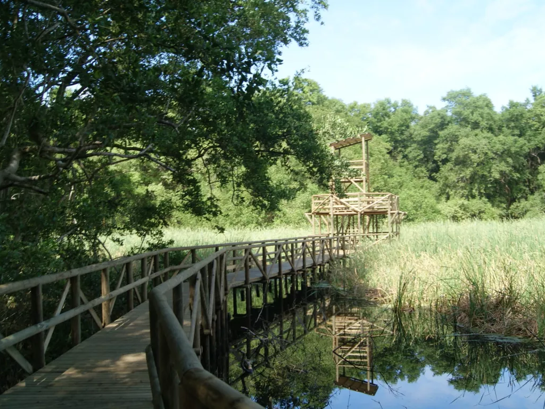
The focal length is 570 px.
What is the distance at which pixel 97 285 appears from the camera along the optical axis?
1153 centimetres

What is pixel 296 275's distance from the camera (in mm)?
15659

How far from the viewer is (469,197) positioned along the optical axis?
137ft

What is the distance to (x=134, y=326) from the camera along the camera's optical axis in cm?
666

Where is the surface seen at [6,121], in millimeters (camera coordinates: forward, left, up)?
(8615, 3950, 1231)

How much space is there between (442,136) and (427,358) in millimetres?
37834

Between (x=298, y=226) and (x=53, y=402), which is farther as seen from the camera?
(x=298, y=226)

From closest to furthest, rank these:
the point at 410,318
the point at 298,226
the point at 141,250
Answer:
1. the point at 410,318
2. the point at 141,250
3. the point at 298,226

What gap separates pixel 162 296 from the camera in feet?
11.0

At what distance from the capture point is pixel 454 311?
982 centimetres

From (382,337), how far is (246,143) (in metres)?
4.45

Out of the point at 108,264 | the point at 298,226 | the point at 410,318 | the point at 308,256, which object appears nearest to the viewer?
the point at 108,264

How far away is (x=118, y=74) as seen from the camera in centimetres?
647

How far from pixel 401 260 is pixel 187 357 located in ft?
37.8

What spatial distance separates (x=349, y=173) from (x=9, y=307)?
822 cm

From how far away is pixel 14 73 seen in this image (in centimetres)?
723

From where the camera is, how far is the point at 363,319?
1080cm

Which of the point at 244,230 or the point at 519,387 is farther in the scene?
the point at 244,230

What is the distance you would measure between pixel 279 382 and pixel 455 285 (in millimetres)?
4788

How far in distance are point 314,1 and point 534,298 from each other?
1059cm

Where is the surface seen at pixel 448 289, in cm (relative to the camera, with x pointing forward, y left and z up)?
(1063, -331, -161)

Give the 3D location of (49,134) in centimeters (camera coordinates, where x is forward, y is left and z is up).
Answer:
(882, 340, 107)

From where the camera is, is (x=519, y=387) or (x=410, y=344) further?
(x=410, y=344)
